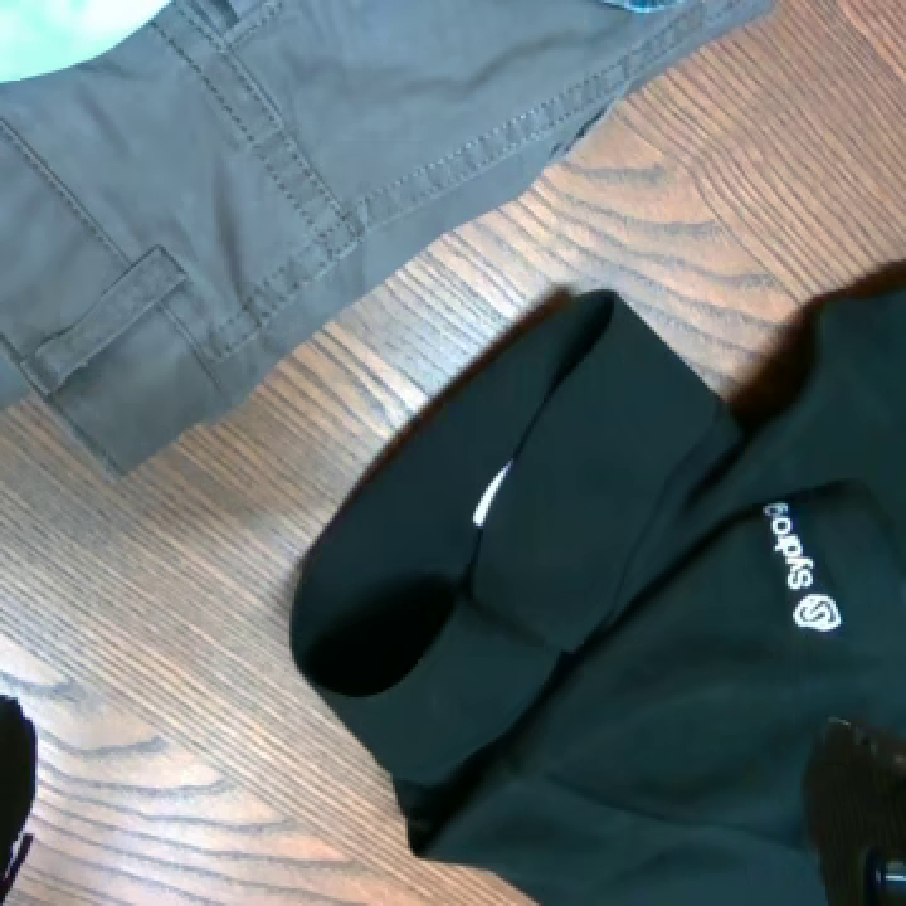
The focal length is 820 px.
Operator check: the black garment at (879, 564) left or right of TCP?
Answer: right
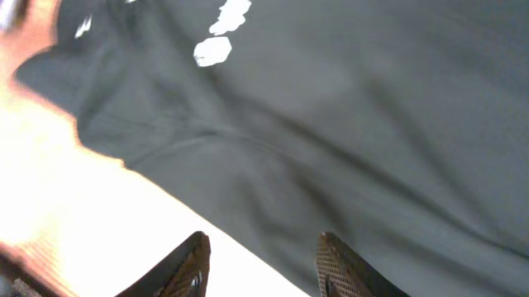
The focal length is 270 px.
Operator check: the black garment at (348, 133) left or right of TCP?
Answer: right
